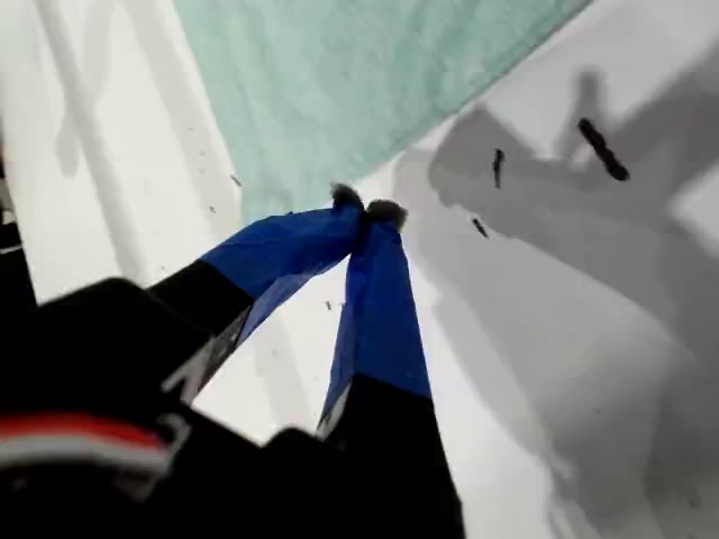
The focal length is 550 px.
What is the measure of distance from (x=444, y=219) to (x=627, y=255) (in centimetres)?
5.0

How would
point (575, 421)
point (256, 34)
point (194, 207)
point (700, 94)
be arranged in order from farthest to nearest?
point (194, 207), point (256, 34), point (575, 421), point (700, 94)

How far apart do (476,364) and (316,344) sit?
8.0 cm

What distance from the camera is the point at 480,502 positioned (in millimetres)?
170

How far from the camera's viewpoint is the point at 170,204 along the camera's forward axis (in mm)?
291

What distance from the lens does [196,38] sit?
226mm

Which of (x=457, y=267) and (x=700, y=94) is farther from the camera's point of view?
(x=457, y=267)

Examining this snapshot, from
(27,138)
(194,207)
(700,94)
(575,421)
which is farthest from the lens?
(27,138)

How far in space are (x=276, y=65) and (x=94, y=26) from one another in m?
0.173

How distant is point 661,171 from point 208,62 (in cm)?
17.8

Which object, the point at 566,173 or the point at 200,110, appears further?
the point at 200,110

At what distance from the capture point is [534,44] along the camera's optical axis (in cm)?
12.3

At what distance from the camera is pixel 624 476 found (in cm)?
13.2

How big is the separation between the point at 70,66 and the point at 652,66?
356 mm

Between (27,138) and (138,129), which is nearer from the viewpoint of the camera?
(138,129)

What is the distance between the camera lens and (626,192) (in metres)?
0.115

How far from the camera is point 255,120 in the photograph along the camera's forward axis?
211 mm

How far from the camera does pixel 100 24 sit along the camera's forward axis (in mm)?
298

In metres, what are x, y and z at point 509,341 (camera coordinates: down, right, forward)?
(0.019, 0.041, 0.147)

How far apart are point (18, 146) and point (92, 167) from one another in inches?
8.05

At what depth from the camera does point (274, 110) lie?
20.0 cm

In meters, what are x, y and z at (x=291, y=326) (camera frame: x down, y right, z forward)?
(0.024, -0.027, 0.230)

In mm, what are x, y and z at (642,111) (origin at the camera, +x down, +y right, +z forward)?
(-31, 56, 109)
